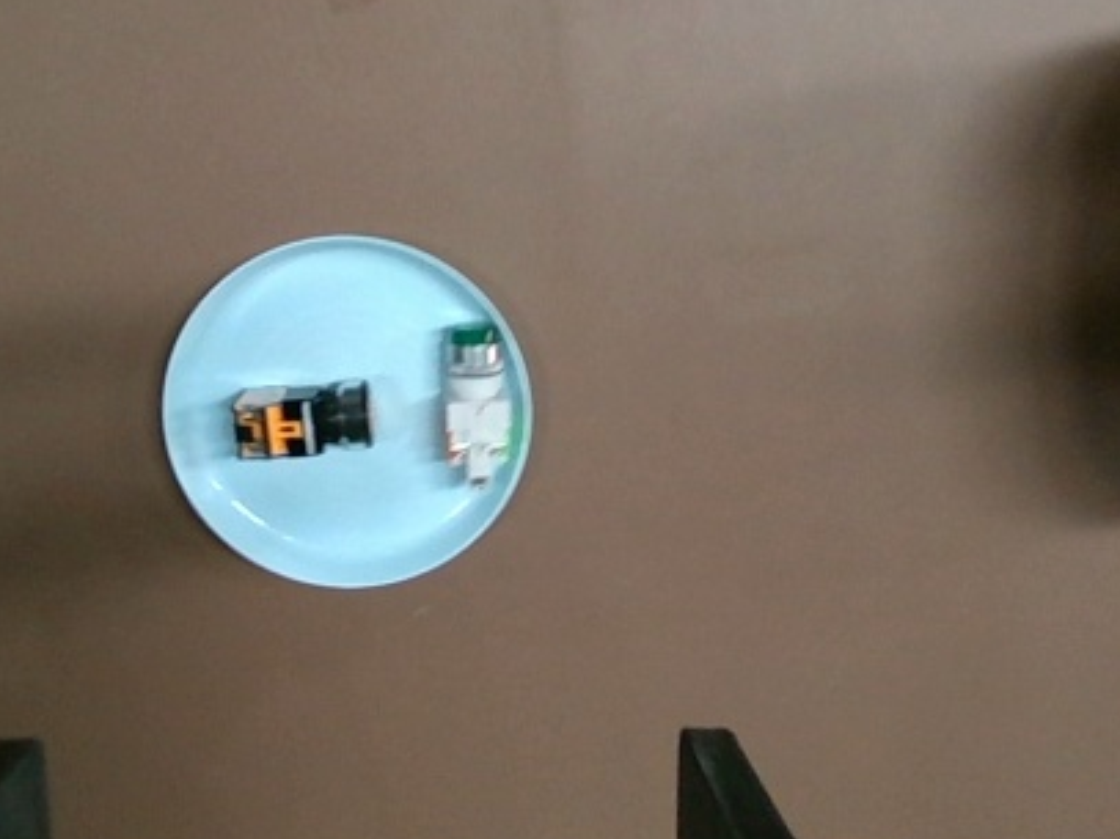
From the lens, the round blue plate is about 540 mm away.
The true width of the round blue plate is 186 mm.
